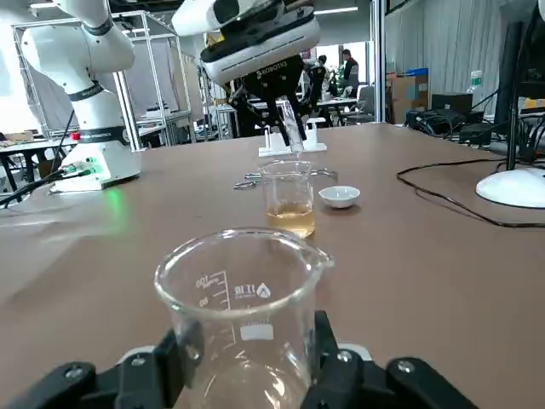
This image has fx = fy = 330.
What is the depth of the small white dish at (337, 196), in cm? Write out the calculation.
Actual span ≈ 5.9 cm
Edges: (321, 197), (358, 197)
Span in pixels = 358 − 321 = 37 px
Depth = focal length × actual span ÷ span in pixels = 330 × 5.9 ÷ 37 = 52.6 cm
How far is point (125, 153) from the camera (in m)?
0.92
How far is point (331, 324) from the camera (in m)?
0.29
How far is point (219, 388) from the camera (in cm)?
12.1
